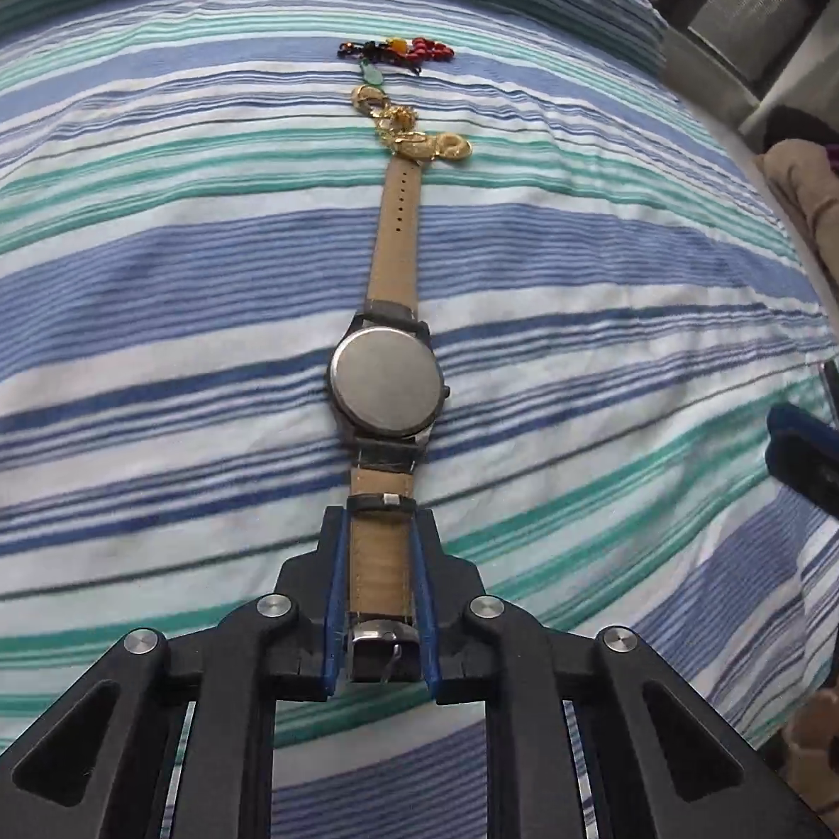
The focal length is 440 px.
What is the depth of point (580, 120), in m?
0.27
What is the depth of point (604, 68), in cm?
37.3
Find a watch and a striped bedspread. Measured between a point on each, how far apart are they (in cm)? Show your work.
Watch: pixel (389, 391), depth ≈ 13.1 cm
Striped bedspread: pixel (121, 273), depth ≈ 13.6 cm
Gap across the image ≈ 10.7 cm
Depth gap = 13.6 − 13.1 = 0.5 cm
Distance = √(gap across the image² + depth gap²) = √(10.7² + 0.5²) = 10.7 cm
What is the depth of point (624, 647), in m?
0.06
